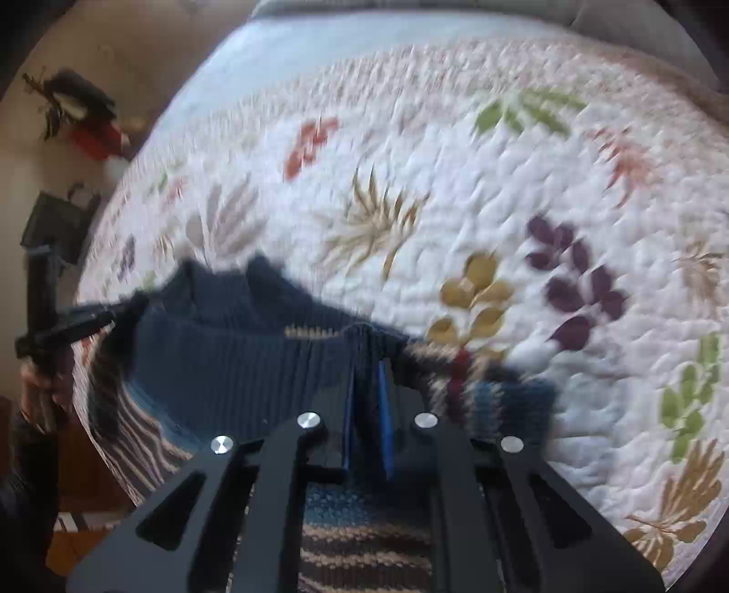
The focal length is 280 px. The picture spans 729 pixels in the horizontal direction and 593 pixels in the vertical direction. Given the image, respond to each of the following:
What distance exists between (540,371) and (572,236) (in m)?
0.093

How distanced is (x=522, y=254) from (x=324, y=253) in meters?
0.146

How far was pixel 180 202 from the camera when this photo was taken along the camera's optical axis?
35.7 cm

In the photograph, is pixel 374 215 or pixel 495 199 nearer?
pixel 495 199

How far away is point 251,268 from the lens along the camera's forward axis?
23.3cm

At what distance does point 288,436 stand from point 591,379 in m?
0.163

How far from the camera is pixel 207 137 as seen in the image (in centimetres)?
42.5

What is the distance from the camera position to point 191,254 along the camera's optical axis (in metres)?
0.290

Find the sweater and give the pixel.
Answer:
(227, 365)

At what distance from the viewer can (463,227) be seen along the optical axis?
0.599 ft

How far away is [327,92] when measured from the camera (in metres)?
0.317

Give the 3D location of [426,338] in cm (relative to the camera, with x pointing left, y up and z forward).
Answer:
(-3.7, -2.4, 16.8)

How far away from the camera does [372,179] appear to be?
8.91 inches

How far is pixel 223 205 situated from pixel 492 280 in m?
0.307

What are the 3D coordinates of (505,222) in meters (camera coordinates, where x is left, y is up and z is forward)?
(-0.097, 0.053, 0.171)

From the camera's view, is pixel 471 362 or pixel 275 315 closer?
pixel 471 362

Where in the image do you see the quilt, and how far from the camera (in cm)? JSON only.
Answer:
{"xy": [501, 205], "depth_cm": 17.6}

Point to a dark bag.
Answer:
[54,219]

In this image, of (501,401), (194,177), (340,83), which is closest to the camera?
(501,401)

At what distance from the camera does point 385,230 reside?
0.203 m
